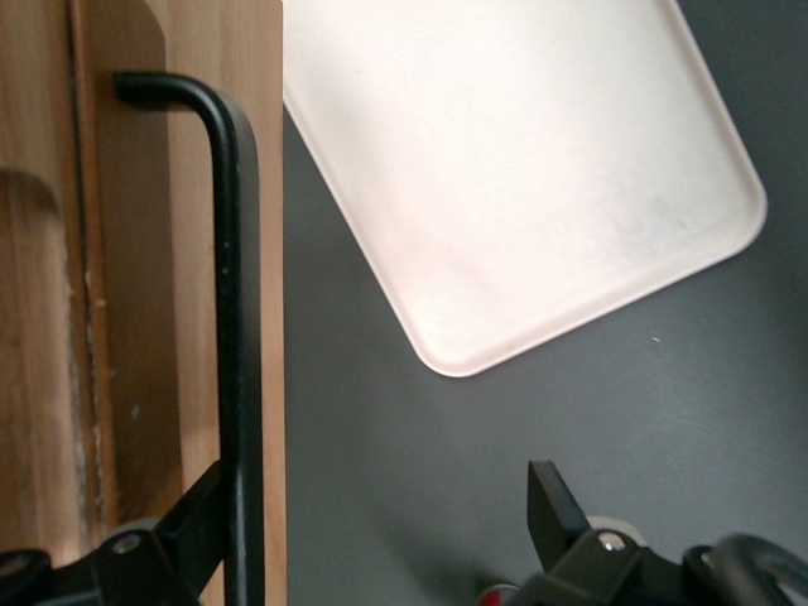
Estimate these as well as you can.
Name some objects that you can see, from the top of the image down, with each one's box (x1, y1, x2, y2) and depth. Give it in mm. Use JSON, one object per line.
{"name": "white plastic tray", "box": [284, 0, 765, 376], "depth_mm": 369}
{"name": "wooden cabinet", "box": [0, 0, 285, 605], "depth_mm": 124}

